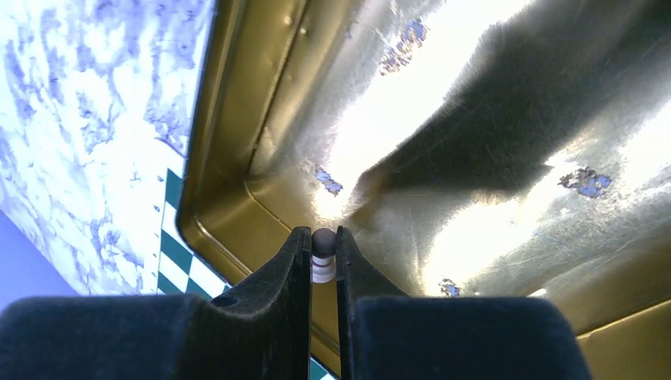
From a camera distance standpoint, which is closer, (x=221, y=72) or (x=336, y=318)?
(x=221, y=72)

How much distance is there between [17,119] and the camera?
0.348m

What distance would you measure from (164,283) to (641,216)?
0.376 m

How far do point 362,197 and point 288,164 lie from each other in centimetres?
4.4

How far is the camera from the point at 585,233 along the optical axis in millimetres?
122

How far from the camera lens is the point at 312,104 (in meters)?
0.154

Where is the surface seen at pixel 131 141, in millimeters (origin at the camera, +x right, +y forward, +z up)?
(-153, 254, 38)

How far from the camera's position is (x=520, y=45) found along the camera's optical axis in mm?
106

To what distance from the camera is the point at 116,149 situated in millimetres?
271

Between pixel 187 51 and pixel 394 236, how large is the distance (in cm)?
14.5

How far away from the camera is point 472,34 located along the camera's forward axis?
4.36 inches

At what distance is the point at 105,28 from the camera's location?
20.8 centimetres

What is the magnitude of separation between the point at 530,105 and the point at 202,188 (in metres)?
0.138

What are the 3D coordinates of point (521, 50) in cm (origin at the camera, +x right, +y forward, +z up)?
(5.7, 10.6, 4.4)

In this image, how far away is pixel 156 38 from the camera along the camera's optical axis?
0.189m

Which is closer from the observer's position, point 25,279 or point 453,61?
point 453,61

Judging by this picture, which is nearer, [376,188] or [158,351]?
[158,351]
